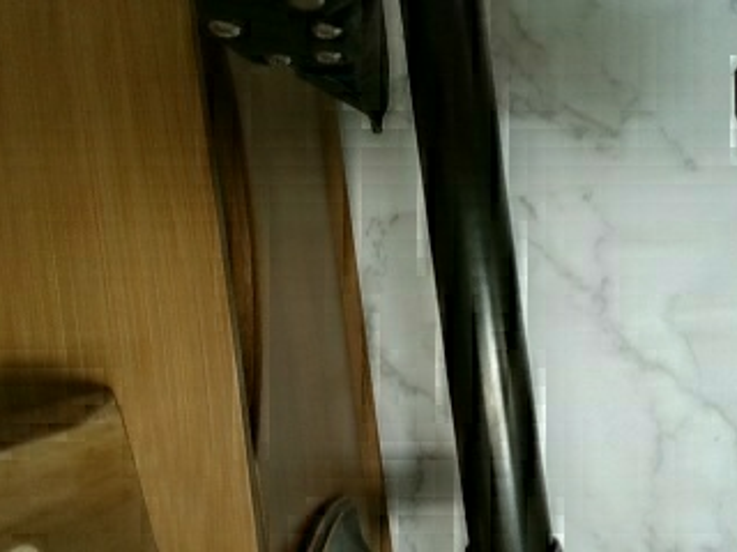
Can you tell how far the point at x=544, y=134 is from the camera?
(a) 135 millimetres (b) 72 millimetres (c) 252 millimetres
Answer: c
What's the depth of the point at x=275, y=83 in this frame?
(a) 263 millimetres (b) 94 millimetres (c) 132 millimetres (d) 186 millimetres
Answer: d
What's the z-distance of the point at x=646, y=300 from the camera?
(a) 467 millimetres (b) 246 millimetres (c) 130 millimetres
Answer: b
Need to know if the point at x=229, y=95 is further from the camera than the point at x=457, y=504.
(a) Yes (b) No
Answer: b
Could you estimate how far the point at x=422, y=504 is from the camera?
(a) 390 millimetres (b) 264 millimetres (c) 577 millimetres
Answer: b
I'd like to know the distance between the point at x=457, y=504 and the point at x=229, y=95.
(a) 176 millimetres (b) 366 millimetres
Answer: a
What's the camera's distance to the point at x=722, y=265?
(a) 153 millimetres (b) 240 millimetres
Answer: b
